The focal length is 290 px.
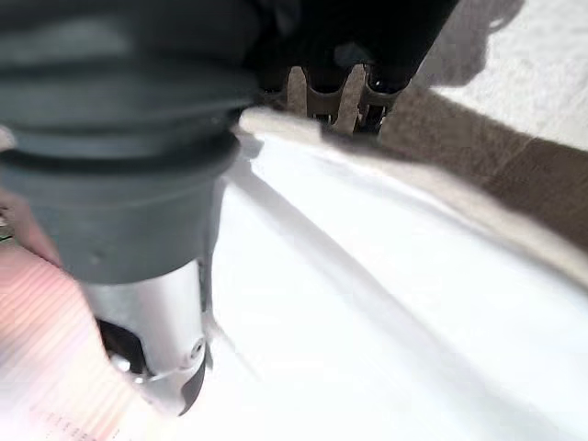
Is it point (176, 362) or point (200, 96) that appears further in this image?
point (176, 362)

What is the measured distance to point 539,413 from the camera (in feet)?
0.26

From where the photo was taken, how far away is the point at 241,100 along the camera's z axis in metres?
0.07

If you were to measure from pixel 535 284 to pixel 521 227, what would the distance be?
0.01m

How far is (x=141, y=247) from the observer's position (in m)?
0.07

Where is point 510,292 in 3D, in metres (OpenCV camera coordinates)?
(0.062, 0.016, 0.078)

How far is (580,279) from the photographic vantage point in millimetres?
72

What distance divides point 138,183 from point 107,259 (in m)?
0.03

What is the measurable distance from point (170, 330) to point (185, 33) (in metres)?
0.08

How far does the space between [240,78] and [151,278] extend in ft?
0.19

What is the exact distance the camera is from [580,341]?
0.237 feet

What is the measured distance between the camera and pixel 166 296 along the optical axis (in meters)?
0.09

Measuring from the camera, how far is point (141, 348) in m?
0.09

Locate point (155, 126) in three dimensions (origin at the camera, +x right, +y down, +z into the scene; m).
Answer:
(-0.027, -0.023, 0.062)

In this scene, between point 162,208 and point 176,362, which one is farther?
point 176,362

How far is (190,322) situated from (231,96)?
7.0cm

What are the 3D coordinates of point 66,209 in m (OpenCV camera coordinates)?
(-0.048, -0.006, 0.066)

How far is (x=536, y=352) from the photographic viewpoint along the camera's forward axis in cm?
7.7

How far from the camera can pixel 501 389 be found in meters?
0.08

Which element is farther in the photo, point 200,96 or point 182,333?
point 182,333

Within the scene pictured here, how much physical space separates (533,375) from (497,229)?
0.04m
